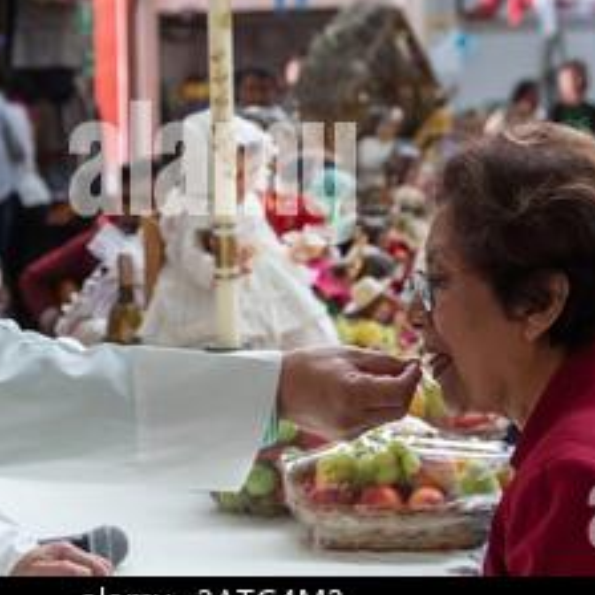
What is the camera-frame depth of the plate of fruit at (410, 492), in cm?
226.2
